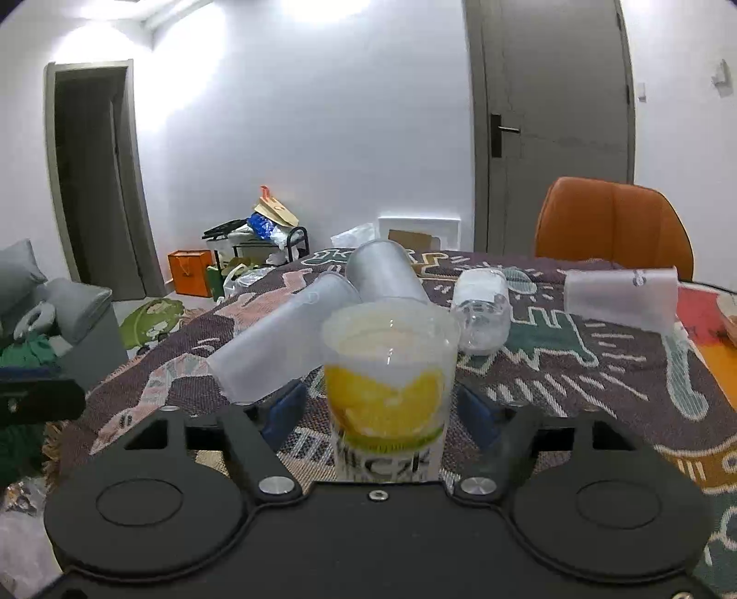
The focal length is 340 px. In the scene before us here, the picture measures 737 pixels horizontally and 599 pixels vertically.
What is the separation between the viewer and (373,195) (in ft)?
6.035

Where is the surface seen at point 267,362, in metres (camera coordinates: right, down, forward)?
(-0.096, 0.049, 0.284)

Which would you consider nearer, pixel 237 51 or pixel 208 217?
pixel 237 51

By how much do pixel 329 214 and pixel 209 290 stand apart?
1.088 meters

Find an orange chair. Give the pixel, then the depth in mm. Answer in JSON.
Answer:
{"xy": [613, 226], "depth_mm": 726}

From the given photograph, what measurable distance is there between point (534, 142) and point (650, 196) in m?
0.946

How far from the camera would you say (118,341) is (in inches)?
49.41

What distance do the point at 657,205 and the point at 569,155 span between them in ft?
3.087

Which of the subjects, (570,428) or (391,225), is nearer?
(570,428)

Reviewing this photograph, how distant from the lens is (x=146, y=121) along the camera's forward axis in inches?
76.80

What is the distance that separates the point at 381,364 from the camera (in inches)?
5.03

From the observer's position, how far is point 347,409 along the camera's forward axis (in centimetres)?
13.8

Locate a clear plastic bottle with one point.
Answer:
(482, 309)

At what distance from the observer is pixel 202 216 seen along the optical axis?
2244 mm

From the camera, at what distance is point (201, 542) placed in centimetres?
3.8

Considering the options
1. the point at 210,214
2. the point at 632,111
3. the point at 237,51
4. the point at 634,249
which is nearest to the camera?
the point at 634,249

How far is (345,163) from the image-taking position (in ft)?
5.906

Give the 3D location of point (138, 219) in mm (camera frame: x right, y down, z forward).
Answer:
(-1893, -690, 2164)

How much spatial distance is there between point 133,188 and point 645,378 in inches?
117.16
